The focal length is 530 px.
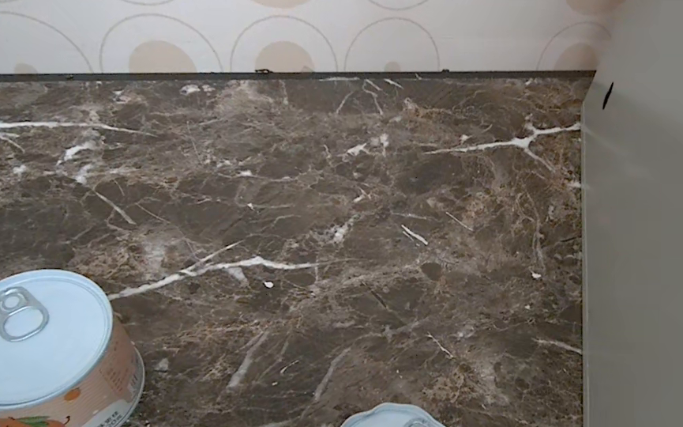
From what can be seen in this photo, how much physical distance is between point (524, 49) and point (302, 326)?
0.410 metres

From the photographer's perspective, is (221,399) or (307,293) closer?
(221,399)

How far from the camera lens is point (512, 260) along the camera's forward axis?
41.4 centimetres

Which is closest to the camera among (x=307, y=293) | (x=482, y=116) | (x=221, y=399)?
(x=221, y=399)

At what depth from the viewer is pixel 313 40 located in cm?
56.9

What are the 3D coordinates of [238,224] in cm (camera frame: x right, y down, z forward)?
(-7.3, 1.0, 43.3)

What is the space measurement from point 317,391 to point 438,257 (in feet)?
0.455

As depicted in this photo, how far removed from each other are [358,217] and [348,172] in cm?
4.8

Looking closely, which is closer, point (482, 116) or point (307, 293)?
point (307, 293)

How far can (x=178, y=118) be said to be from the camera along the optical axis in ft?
1.658

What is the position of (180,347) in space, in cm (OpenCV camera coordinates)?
(-10.0, 8.3, 36.8)

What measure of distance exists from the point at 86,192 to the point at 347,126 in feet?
0.693

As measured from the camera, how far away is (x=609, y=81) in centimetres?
45.2

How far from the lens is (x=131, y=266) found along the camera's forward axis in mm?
407

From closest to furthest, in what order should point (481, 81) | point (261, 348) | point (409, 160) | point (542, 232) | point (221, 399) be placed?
1. point (221, 399)
2. point (261, 348)
3. point (542, 232)
4. point (409, 160)
5. point (481, 81)

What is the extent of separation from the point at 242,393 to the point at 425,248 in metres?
0.169

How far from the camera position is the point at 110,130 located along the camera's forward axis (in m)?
0.492

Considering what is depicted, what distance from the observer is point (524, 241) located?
42.7 cm

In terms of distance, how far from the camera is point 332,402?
1.118ft

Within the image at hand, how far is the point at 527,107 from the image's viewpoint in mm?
538

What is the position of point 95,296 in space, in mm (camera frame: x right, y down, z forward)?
(-128, 44, 318)

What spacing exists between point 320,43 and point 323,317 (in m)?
0.297

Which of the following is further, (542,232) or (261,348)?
(542,232)
